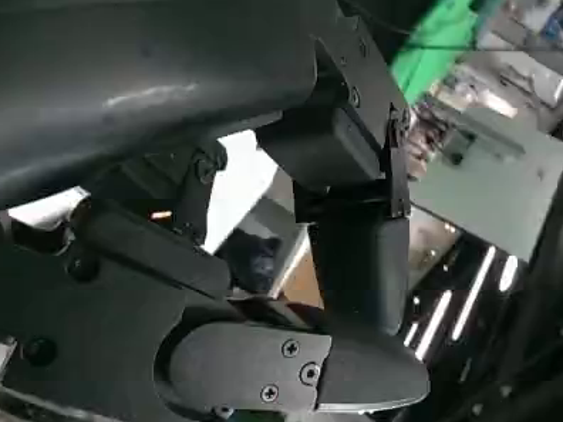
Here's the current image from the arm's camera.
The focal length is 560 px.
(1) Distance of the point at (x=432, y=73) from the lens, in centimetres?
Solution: 114.5 centimetres
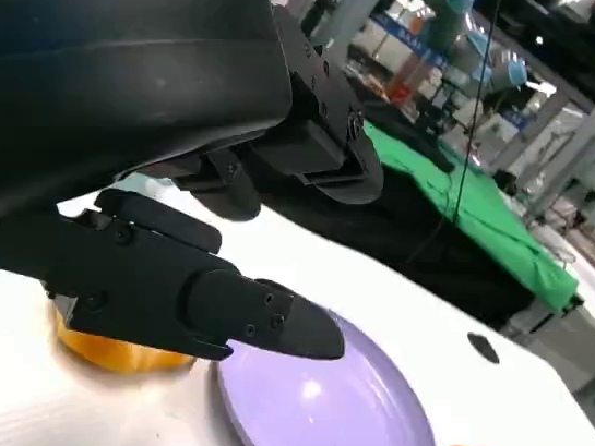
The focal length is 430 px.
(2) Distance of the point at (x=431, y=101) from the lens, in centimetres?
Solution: 117.4 centimetres
